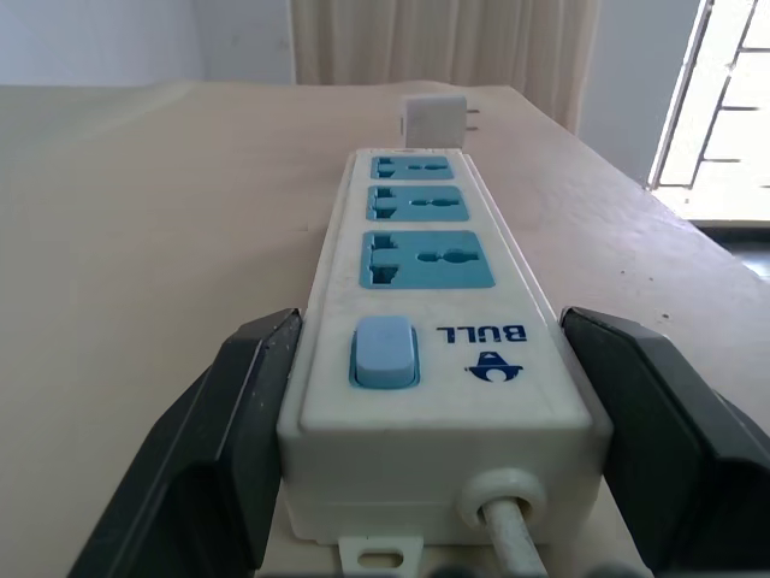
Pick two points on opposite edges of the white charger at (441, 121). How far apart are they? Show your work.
True size ≈ 4.0 cm
Endpoints: (402, 121), (466, 121)
Size in the image = 466 - 402 = 64 px
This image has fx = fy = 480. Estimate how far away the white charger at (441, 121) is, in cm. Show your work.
Depth = focal length × true size / size in the image = 480 × 4.0 / 64 = 30.0 cm
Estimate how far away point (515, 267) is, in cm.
12.4
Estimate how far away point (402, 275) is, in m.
0.12
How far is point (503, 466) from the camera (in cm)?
8.0
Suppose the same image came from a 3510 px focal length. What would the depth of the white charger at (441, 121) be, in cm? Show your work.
Depth = focal length × true size / size in the image = 3510 × 4.0 / 64 = 219.4 cm
